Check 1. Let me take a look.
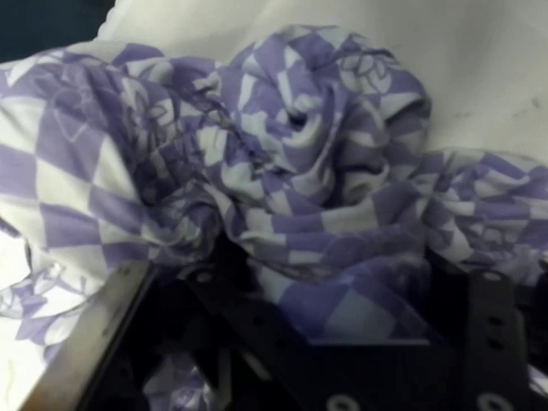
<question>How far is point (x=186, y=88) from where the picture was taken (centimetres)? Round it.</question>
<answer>14 centimeters.</answer>
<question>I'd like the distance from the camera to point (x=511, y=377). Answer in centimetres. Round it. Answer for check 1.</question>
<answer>8 centimeters.</answer>
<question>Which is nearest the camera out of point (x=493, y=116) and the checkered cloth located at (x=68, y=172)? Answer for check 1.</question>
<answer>The checkered cloth located at (x=68, y=172).</answer>
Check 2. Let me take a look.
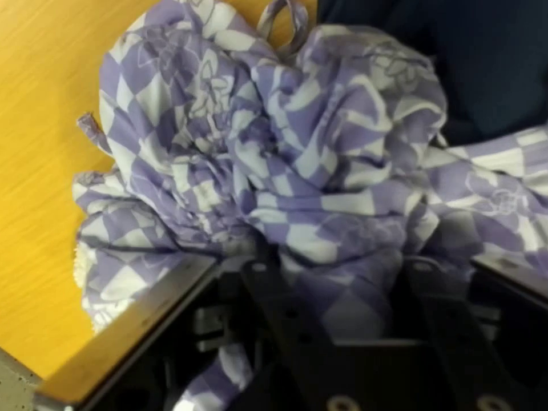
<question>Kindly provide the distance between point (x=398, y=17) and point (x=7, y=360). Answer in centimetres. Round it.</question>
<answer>35 centimeters.</answer>
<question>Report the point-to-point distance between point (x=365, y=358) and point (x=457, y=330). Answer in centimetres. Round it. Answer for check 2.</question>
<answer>2 centimeters.</answer>
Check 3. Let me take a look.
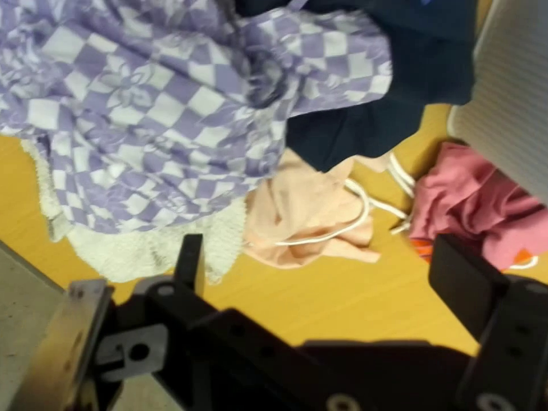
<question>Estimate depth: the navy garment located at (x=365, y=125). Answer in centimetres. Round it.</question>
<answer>33 centimeters.</answer>
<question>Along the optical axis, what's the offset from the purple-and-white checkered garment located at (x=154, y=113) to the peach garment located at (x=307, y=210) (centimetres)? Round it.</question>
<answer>16 centimeters.</answer>
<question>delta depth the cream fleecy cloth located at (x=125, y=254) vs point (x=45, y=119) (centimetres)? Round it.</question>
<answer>12 centimeters.</answer>
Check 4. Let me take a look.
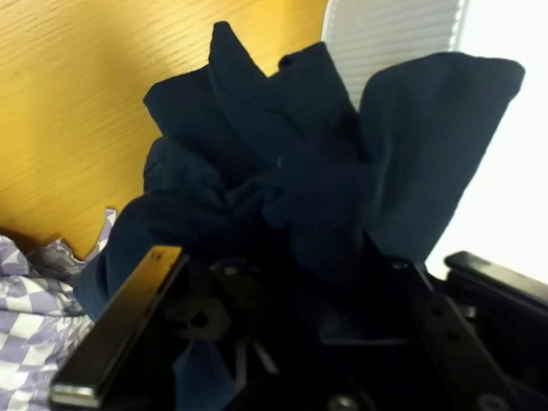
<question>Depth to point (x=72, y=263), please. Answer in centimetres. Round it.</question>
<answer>33 centimeters.</answer>
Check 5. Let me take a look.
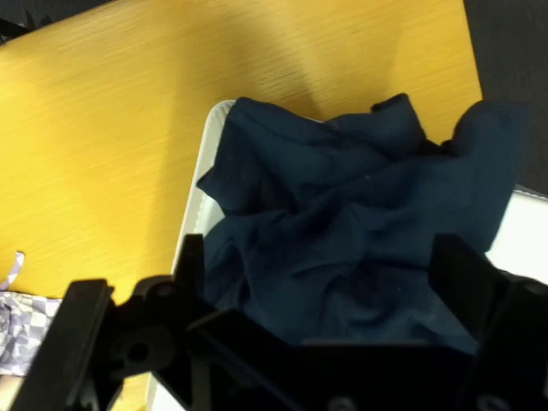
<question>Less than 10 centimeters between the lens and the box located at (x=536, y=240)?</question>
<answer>No.</answer>
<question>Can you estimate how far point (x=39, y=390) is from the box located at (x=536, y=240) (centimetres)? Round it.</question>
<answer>33 centimeters.</answer>
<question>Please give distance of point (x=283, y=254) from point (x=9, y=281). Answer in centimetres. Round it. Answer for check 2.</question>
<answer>23 centimeters.</answer>
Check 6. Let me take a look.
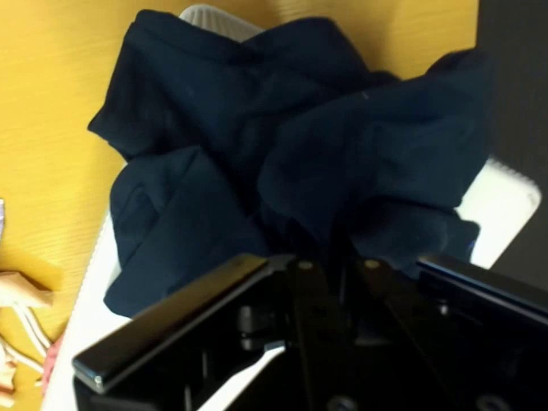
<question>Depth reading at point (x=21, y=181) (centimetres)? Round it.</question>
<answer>40 centimeters.</answer>
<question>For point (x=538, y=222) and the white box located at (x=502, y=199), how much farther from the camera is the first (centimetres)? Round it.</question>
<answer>111 centimeters.</answer>
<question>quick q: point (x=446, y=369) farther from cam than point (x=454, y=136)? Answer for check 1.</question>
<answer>No.</answer>
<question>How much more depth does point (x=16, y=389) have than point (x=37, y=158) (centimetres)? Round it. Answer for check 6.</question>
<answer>12 centimeters.</answer>
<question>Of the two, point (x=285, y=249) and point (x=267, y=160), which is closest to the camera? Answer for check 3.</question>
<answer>Point (x=267, y=160).</answer>
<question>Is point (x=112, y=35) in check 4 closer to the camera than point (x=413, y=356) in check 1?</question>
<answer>No.</answer>
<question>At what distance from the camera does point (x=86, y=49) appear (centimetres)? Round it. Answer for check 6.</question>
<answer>36 centimeters.</answer>
